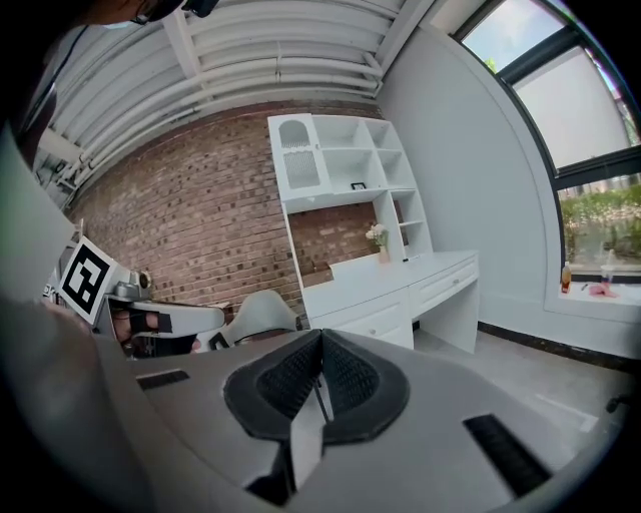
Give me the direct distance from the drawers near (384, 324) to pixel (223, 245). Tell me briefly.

Pixel (223, 245) lies at a distance from the drawers near (384, 324) of about 114.4 centimetres.

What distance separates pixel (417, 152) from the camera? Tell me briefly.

Pixel (417, 152) has a depth from the camera of 111.6 centimetres.

